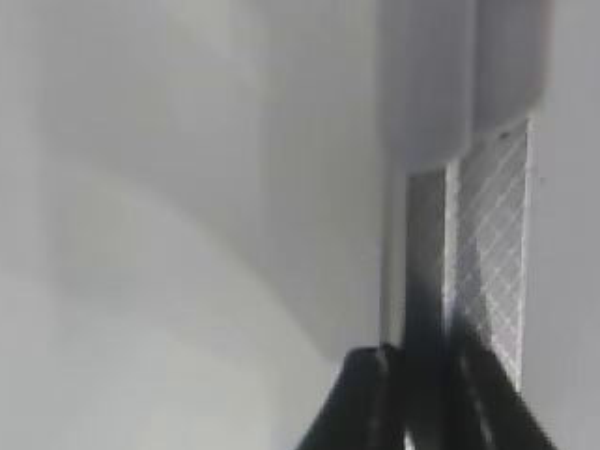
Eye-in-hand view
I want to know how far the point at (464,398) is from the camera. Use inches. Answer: 4.0in
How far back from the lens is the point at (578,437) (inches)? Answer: 5.1in
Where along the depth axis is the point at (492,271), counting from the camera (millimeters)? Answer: 121mm
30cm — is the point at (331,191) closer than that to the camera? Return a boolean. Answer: true
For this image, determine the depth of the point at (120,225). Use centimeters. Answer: 12.1cm
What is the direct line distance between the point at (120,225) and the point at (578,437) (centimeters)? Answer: 7.0cm
